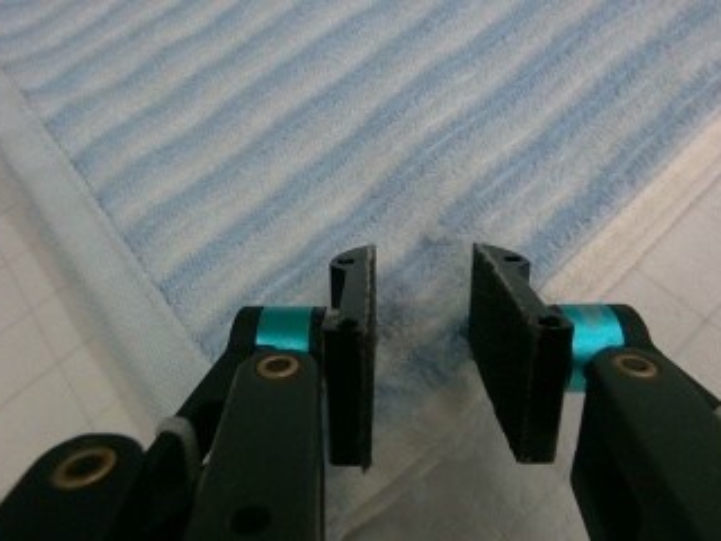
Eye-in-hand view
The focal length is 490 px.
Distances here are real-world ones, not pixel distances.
Euclidean distance pixel (1, 445) to pixel (366, 43)	14.7 centimeters.
pixel (686, 201) or pixel (627, 465) in front	Pixel (627, 465).
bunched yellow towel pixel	No bunched yellow towel in view.
less depth (pixel (647, 456) vs the towel @ (348, 145))	Pixel (647, 456).
